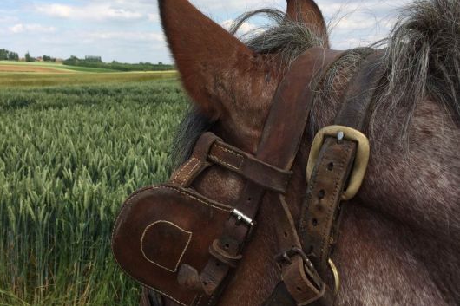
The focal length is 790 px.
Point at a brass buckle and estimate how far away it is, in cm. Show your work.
Location: (358, 156)
Endpoints: (325, 127), (360, 186)
Apparent size = sqrt((360 - 325)^2 + (186 - 127)^2) = 69 px
True size: about 6.8 cm
Depth = focal length * true size / apparent size = 790 * 6.8 / 69 = 77.9 cm
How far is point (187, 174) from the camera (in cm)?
85.9
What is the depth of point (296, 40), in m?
0.91
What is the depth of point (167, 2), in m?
0.84
